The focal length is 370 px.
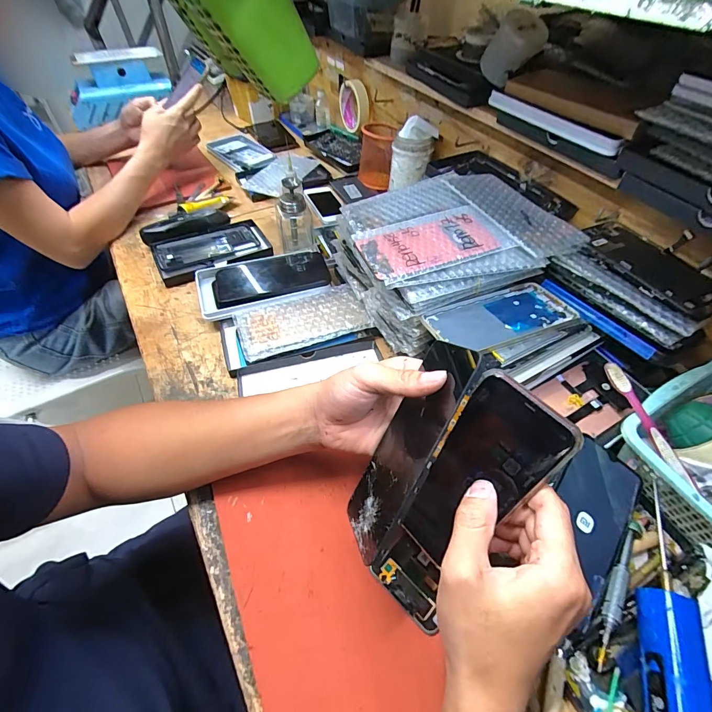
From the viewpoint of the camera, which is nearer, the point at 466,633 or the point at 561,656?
the point at 466,633

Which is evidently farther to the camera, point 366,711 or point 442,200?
point 442,200

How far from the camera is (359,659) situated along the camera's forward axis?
0.951ft

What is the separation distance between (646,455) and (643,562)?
9.5 centimetres

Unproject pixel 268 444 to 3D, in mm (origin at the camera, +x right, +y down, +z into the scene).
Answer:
(-79, 80, 333)

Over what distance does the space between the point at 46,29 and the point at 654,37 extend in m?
1.036

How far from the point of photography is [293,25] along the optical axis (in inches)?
13.02

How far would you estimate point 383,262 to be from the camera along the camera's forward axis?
38.9cm

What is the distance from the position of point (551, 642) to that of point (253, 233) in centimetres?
63.9

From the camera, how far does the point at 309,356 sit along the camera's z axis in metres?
0.474

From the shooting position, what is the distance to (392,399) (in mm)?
319

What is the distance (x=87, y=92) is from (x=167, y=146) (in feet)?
1.202

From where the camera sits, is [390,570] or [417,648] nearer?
[417,648]

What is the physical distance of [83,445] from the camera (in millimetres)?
323

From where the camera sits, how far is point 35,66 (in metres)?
0.796

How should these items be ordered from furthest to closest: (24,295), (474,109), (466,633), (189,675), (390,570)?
(24,295), (474,109), (189,675), (390,570), (466,633)

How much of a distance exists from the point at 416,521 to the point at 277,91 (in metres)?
0.421

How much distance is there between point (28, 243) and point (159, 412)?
16.33 inches

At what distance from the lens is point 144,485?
0.335m

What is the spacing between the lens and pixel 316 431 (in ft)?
1.065

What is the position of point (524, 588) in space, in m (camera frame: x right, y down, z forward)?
(0.097, 0.134, 0.211)

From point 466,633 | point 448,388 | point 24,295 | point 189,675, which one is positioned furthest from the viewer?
point 24,295

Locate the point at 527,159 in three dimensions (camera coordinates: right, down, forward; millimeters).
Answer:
(243, -278, 520)
